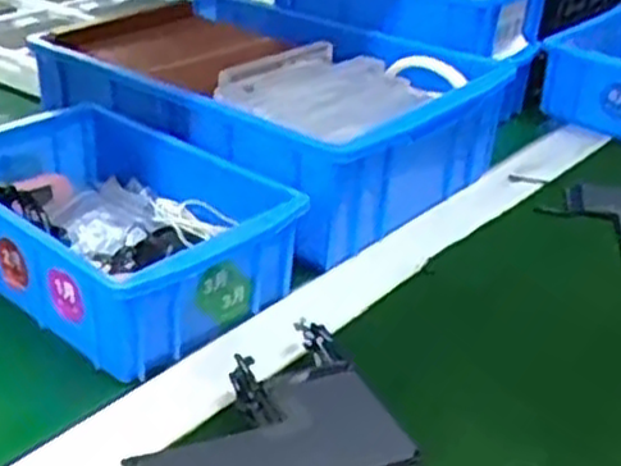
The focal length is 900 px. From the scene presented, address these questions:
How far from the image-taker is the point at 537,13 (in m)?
0.710

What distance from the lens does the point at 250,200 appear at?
0.521 metres

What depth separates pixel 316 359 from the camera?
0.435 metres

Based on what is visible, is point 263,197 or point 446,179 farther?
point 446,179

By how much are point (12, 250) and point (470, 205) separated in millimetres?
375

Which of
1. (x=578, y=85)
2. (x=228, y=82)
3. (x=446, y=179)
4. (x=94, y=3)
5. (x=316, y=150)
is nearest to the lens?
(x=316, y=150)

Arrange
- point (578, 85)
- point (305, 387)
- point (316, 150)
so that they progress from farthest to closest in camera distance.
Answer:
point (578, 85), point (316, 150), point (305, 387)

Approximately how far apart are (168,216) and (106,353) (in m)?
0.127

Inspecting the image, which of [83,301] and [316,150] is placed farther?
[316,150]

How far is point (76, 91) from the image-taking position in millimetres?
618

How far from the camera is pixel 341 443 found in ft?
1.200

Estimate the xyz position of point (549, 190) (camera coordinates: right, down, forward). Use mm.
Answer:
(170, -31, 655)

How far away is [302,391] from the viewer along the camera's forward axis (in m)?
0.389

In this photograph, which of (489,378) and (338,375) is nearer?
(338,375)

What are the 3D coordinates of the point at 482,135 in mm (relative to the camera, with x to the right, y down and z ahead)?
(117, -67, 622)

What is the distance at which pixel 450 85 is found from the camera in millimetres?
623

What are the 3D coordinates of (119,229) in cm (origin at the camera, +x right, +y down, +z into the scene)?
(-11.4, -0.2, 52.9)

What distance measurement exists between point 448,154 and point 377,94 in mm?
63

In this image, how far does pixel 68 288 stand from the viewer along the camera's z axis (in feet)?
1.430

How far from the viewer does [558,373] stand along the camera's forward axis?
0.563m

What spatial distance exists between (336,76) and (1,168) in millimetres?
227

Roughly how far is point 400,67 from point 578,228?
16.4 centimetres

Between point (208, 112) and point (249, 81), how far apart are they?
0.042 m
